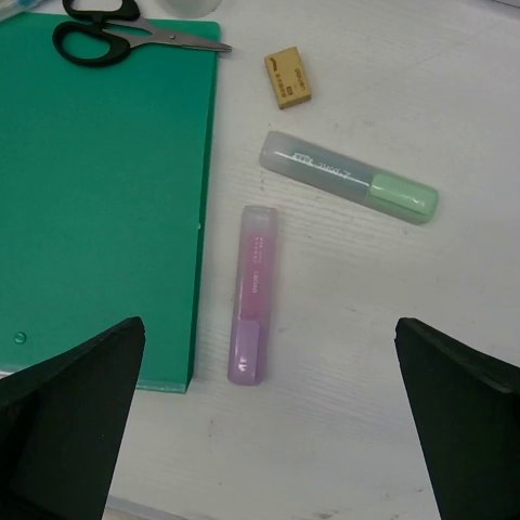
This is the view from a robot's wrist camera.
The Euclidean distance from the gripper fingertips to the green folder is 20.7 centimeters.
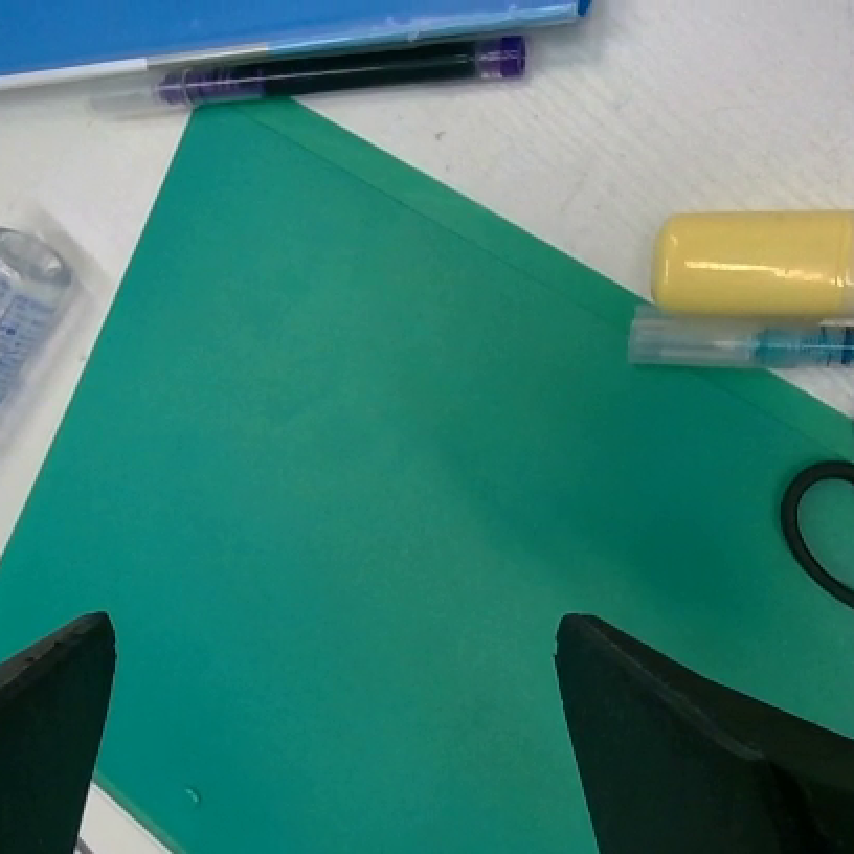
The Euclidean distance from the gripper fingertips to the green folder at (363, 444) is 11.1 centimeters.
